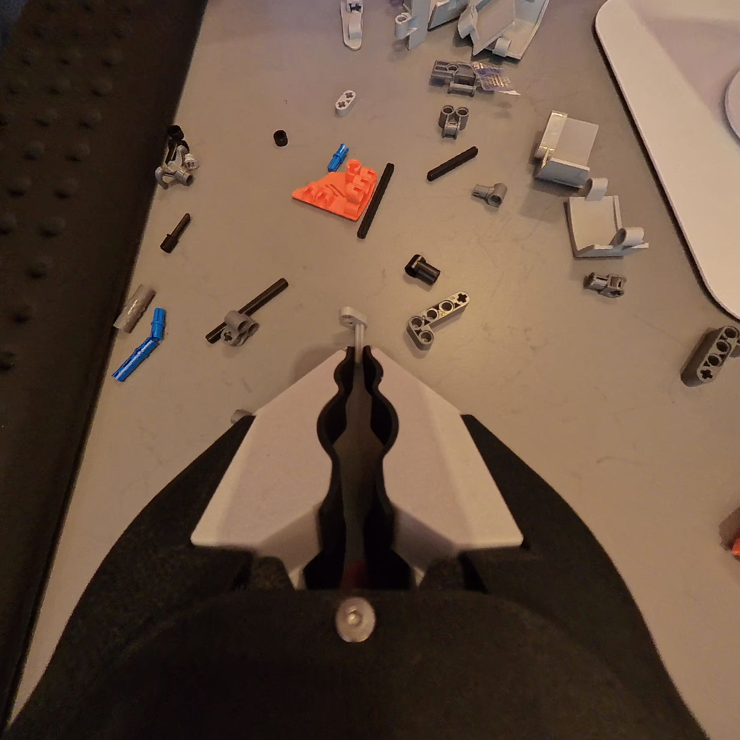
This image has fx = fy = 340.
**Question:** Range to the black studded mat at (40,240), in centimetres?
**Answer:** 15.5

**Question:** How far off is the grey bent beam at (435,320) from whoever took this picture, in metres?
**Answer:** 0.156

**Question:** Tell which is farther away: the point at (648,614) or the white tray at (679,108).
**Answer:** white tray at (679,108)

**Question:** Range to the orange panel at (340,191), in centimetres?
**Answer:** 18.6

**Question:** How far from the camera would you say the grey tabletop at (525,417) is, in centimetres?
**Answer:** 15.1

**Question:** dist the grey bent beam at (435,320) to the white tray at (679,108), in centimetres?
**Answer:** 18.7

